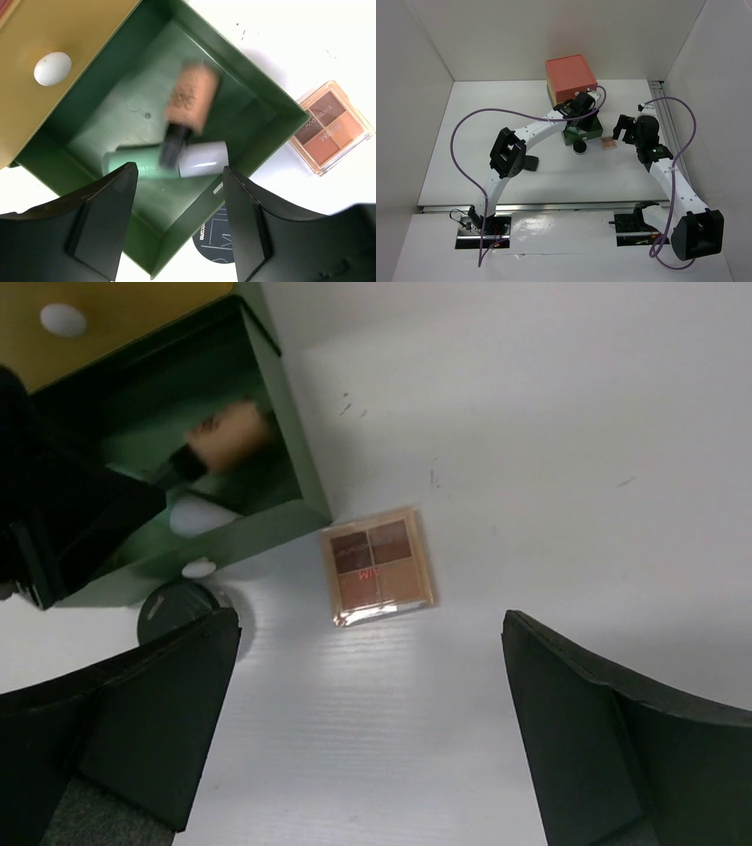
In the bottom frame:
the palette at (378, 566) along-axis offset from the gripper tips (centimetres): 11.4
